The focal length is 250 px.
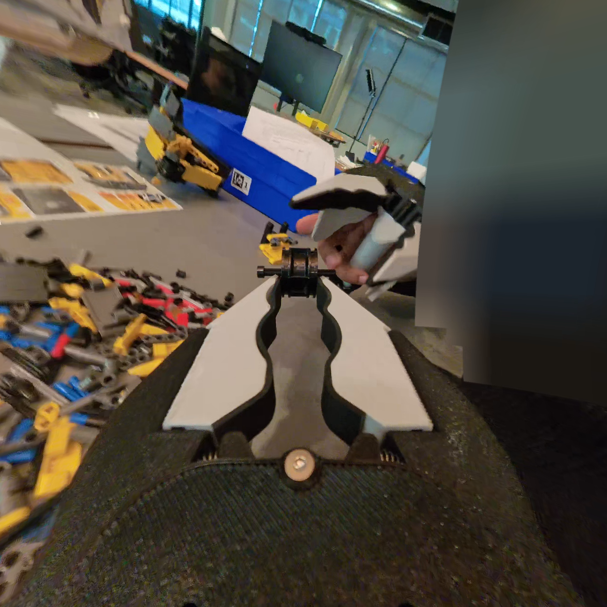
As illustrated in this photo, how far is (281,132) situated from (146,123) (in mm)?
317

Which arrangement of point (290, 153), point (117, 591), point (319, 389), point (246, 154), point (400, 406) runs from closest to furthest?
point (117, 591), point (400, 406), point (319, 389), point (246, 154), point (290, 153)

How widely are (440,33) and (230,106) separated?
4391mm

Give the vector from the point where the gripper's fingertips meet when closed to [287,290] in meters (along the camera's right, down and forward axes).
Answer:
(-0.009, 0.007, -0.010)

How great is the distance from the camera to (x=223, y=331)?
0.306 ft

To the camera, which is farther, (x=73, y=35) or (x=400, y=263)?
(x=73, y=35)

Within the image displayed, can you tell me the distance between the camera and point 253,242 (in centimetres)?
38.3

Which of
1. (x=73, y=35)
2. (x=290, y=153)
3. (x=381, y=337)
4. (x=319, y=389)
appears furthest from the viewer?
(x=290, y=153)

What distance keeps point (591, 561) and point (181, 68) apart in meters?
2.810

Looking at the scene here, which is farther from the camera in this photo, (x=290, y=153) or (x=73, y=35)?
(x=290, y=153)

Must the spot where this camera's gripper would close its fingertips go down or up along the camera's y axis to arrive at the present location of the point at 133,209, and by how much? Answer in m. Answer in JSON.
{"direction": "up", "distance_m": 0.103}

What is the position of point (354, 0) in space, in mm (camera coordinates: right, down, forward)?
(881, -5232, 4393)

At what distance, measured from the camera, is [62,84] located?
2.838m

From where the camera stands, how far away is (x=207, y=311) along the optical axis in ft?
0.778

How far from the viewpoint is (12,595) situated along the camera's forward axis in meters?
0.093

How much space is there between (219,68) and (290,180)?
185.0cm

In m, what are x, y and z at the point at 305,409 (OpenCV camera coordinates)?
(0.002, 0.086, 0.206)

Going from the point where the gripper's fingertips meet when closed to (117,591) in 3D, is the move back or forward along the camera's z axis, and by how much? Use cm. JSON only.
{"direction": "back", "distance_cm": 11.5}

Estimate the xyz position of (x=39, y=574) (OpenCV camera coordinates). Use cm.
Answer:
(-4.3, 4.4, 4.2)

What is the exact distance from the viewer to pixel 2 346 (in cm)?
15.4

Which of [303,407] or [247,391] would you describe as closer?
[247,391]

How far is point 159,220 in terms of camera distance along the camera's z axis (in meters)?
0.324

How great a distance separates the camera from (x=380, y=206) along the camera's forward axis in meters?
0.234

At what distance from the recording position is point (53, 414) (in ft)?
0.452

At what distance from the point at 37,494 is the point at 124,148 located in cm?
52.5

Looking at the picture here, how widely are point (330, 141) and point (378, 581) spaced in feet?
16.763

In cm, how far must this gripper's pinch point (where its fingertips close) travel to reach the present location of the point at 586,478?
21.2
